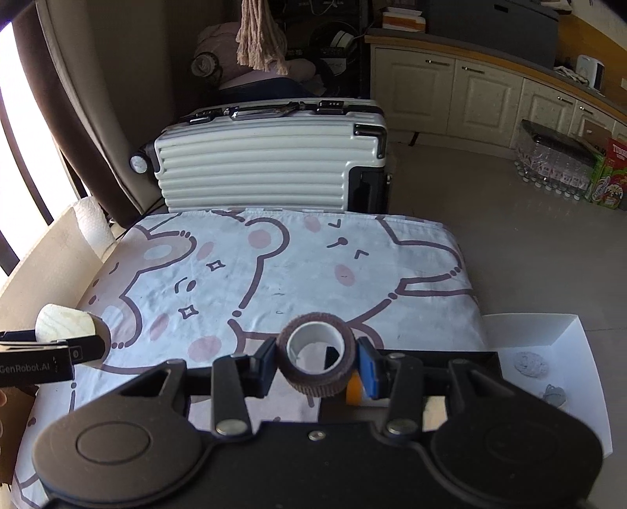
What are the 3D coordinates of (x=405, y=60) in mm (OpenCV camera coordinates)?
(349, -869, 929)

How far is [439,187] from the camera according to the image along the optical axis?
3.132 feet

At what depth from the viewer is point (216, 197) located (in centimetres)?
56.7

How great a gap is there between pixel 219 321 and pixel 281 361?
1.011ft

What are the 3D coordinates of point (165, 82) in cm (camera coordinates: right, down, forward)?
(-42.0, -51.8, 58.8)

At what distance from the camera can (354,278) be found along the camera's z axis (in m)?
0.445

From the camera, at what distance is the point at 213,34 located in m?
0.530

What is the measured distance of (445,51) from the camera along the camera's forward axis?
84.3 cm

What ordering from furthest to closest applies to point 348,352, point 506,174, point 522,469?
1. point 506,174
2. point 348,352
3. point 522,469

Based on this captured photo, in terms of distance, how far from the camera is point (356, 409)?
295 millimetres

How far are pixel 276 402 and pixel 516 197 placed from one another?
111.6 centimetres

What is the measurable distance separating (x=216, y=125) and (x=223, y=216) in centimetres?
18.6

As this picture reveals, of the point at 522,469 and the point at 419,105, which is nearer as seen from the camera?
the point at 522,469

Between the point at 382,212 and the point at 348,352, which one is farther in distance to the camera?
the point at 382,212

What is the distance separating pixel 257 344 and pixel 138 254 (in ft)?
1.149

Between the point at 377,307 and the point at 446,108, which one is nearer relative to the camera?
the point at 377,307

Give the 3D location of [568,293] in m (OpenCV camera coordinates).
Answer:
(0.698, 0.059, 0.597)

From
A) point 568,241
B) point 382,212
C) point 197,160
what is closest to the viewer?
point 197,160

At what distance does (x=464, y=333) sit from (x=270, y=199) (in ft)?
1.385

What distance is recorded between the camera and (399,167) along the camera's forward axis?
106.0 centimetres

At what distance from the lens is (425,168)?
1.054 metres

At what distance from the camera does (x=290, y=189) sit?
54.1cm

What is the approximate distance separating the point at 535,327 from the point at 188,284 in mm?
653
